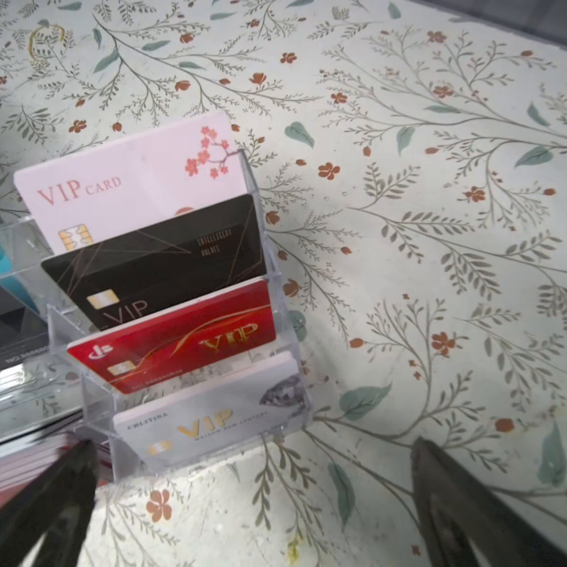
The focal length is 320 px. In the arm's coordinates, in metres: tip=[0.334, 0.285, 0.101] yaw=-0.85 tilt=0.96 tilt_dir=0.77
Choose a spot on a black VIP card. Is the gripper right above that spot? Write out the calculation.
Black VIP card: pixel (165, 264)
Going straight down, the gripper lands at: (263, 458)
Gap right in the picture ≈ -0.039 m
Gap up in the picture ≈ 0.069 m
Picture right, in the arm's axes = (cos(yaw), sin(yaw)) = (cos(-0.85), sin(-0.85)) = (0.660, -0.751)
Picture up, in the arm's axes = (-sin(yaw), cos(yaw)) = (0.751, 0.660)
Move = gap right * picture right + gap up * picture up = -0.039 * (0.660, -0.751) + 0.069 * (0.751, 0.660) = (0.026, 0.075) m
Goal = tip + move = (0.334, 0.285) + (0.026, 0.075) = (0.360, 0.360) m
Length of the move = sqrt(0.026^2 + 0.075^2) = 0.079 m
Lined up (within 0.02 m)? 0.079 >= 0.02, so no
